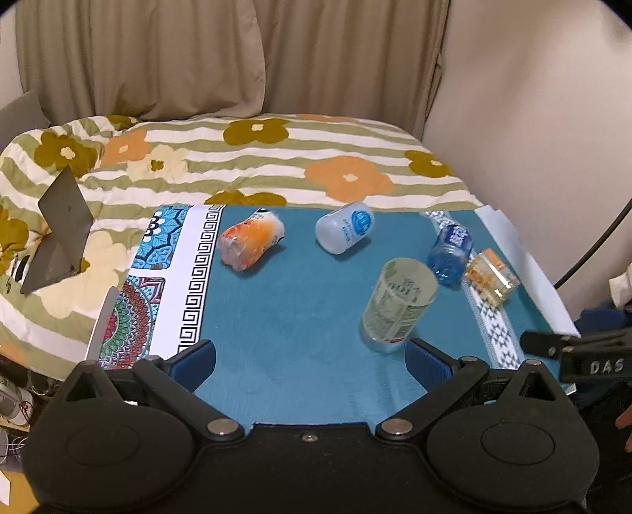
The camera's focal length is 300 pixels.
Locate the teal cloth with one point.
(296, 316)
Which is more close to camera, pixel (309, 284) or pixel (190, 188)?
pixel (309, 284)
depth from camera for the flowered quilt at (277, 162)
91.2 centimeters
